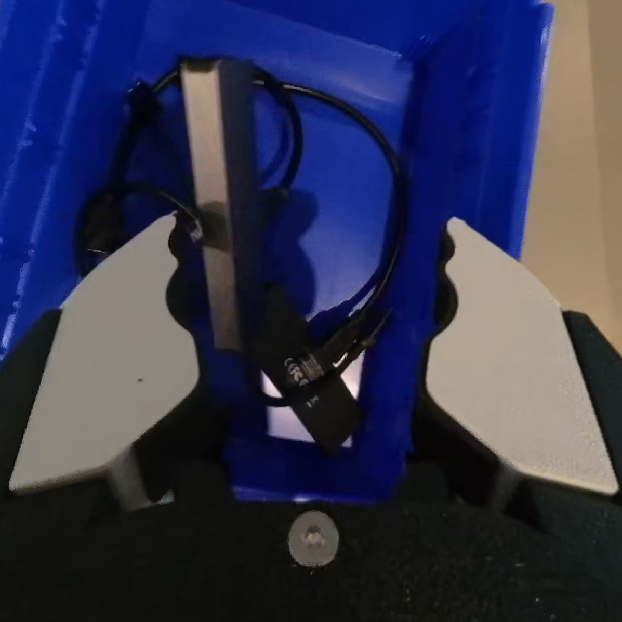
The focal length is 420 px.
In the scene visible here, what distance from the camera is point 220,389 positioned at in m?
0.25

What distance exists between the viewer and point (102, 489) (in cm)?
6.3

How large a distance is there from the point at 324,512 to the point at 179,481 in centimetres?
2.1

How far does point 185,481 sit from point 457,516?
0.04 metres

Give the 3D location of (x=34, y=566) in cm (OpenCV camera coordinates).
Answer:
(-3.2, 2.9, 5.4)

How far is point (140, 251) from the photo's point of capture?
0.10 m

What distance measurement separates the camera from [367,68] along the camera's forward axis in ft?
0.84

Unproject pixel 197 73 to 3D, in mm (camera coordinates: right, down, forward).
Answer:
(-37, -78, 126)

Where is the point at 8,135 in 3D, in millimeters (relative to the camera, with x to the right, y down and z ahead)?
(-114, -67, 150)

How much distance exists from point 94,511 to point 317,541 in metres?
0.03

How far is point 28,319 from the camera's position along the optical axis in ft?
0.65

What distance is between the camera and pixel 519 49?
0.18 meters

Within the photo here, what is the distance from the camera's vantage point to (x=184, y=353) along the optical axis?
3.13 inches

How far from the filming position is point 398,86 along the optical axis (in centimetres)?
26.0

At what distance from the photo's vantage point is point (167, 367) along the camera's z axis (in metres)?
0.08

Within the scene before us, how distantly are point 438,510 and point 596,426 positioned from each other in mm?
32
